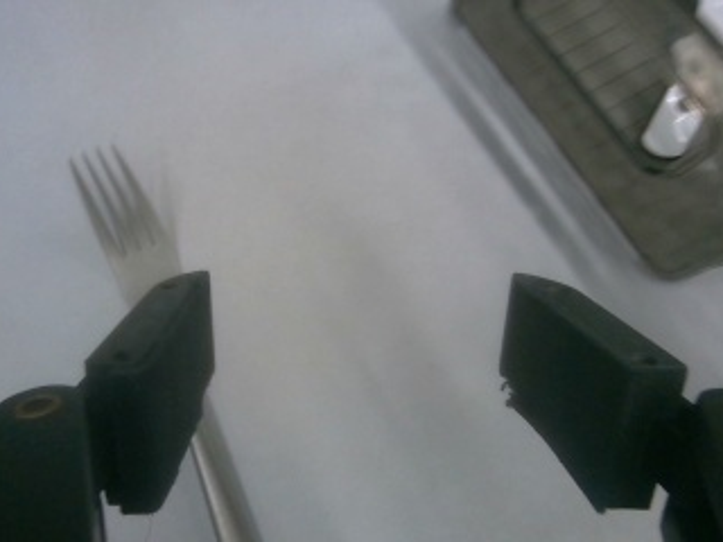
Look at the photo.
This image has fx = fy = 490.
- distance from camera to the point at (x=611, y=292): 0.194m.
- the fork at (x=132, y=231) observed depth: 0.188m.
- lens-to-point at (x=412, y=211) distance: 0.198m.
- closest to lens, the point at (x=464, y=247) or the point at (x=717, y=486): The point at (x=717, y=486).
